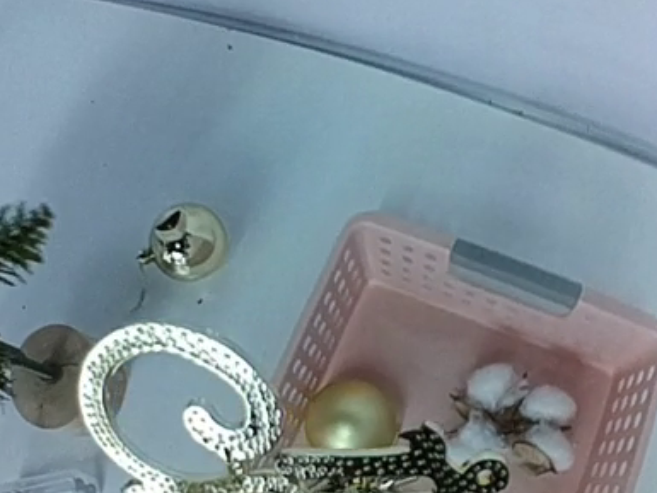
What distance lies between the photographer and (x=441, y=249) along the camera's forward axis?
343 mm

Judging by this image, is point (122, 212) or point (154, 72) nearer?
point (122, 212)

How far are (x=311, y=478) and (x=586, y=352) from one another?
0.331 meters

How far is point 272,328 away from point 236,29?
307 millimetres

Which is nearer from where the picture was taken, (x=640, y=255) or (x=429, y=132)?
(x=640, y=255)

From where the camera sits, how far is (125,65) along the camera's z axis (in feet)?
1.779

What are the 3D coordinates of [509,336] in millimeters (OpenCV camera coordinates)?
(125, 63, 392)

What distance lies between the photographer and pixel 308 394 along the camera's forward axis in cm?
36.9

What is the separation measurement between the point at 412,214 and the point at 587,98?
18.0 cm

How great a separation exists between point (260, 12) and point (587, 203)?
34.9 centimetres

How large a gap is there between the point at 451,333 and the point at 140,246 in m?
0.252

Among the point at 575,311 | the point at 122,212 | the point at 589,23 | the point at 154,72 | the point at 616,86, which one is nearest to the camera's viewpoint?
the point at 575,311

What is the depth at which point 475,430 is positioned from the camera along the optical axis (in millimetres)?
361

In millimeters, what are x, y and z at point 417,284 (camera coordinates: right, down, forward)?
(60, 26, 396)

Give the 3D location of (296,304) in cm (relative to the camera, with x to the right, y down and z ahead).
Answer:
(-2.4, 4.2, 42.3)

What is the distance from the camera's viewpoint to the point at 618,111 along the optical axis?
43.8 cm

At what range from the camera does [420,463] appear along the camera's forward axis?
8.3 cm

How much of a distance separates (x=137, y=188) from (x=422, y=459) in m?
0.443

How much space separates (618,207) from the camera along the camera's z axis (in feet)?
1.389

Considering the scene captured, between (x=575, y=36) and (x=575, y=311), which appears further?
(x=575, y=36)

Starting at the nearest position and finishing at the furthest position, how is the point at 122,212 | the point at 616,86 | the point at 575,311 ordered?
the point at 575,311, the point at 616,86, the point at 122,212

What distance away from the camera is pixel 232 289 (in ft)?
1.428

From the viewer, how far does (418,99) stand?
48.4 centimetres
